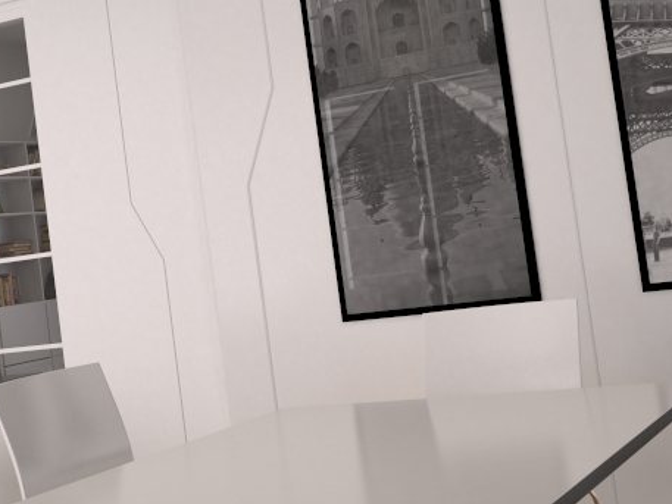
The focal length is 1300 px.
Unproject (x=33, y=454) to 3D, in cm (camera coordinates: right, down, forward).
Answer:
(-78, 52, 336)

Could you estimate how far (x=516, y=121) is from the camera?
15.2ft

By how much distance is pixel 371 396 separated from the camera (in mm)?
4961

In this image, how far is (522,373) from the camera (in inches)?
148

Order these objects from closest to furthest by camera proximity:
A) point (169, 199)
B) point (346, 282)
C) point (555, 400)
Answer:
point (555, 400) → point (346, 282) → point (169, 199)

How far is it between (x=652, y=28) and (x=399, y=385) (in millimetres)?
1585

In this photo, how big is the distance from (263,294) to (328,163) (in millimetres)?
594

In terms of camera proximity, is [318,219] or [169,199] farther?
[169,199]

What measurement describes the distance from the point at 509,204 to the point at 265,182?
100 centimetres

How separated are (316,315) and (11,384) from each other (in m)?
1.80

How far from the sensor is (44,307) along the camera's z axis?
5872 millimetres

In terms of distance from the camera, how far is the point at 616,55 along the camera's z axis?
445 centimetres

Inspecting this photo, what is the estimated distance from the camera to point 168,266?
552cm

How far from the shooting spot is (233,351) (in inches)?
205

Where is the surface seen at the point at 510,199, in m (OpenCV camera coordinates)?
(0.62, -0.19, 4.65)

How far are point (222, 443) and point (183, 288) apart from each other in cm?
230

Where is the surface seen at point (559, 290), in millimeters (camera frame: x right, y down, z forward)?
(782, 131, 4616)

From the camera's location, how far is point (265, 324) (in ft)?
16.9

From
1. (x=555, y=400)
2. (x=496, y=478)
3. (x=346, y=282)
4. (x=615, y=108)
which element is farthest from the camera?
(x=346, y=282)

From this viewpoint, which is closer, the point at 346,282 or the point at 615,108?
the point at 615,108

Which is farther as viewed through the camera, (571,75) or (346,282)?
(346,282)

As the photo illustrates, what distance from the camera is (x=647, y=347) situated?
14.8 ft

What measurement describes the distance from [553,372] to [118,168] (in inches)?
100
